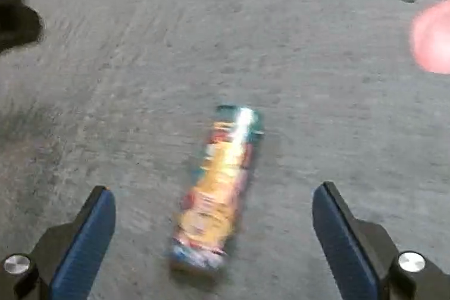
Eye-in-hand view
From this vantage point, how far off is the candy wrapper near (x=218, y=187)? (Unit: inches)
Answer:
Depth: 5.7 in.
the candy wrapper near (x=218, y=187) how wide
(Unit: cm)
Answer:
2.1 cm wide.
